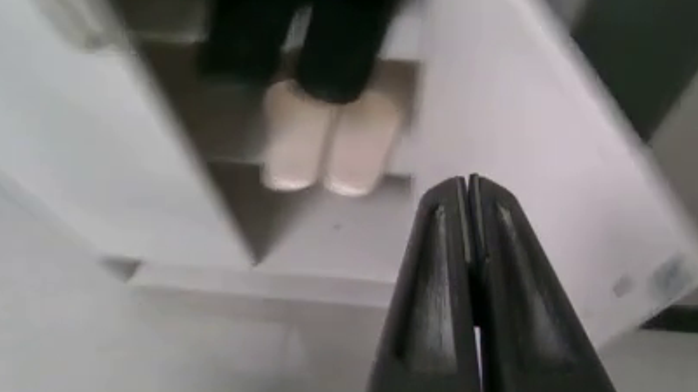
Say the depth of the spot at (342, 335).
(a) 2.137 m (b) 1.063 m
b
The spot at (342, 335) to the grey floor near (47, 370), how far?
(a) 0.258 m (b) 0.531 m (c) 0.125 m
b
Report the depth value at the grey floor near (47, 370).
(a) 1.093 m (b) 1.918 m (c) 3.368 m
a
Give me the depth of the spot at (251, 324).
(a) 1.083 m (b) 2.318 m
a
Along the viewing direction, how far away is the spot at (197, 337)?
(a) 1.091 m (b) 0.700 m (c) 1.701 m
a
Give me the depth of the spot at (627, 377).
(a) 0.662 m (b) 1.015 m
b
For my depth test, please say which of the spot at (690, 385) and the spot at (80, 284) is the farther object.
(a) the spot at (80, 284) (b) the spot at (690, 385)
a
